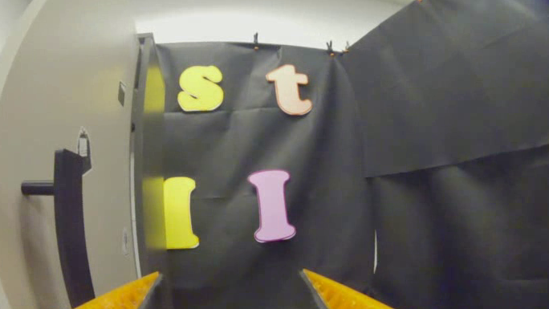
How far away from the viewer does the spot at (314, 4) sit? Looks like 134.3 cm.
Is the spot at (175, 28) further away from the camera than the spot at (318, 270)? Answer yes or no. yes
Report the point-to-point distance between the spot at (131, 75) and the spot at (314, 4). It comes to 139.7 cm.
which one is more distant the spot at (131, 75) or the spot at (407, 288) The spot at (407, 288), I'd say.
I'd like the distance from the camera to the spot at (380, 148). Maybe 94.8 cm.
